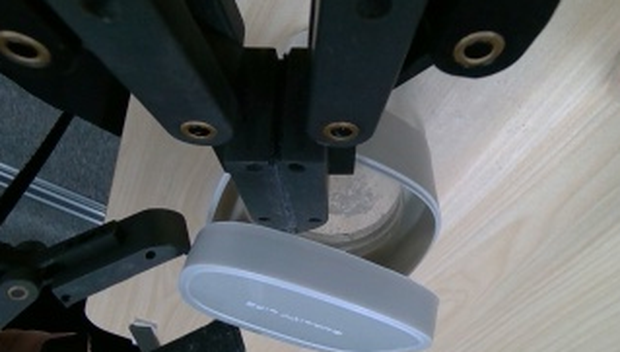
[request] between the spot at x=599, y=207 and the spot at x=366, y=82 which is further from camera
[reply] the spot at x=599, y=207
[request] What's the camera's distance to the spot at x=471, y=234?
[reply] 0.273 m
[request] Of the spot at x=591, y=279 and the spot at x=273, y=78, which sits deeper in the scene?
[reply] the spot at x=591, y=279
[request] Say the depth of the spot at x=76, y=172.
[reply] 1.101 m
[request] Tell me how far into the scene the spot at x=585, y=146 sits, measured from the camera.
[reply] 0.225 m
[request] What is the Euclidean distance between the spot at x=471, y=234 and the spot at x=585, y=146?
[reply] 0.085 m
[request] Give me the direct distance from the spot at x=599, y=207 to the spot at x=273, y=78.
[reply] 0.247 m
